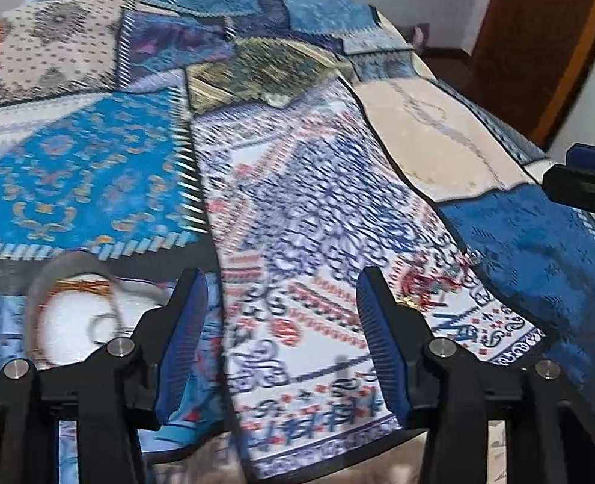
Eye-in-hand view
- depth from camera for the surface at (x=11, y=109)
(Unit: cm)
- The surface at (x=11, y=109) sits about 40.3 cm away.
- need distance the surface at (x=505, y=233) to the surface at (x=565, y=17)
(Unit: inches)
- Looks like 70.6 in.
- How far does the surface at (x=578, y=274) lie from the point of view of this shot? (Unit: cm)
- Somewhere near 23.0 cm.
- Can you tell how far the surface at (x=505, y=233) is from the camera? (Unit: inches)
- Looks like 9.9 in.
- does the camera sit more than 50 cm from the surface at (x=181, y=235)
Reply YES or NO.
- NO
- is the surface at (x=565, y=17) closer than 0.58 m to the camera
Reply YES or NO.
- NO
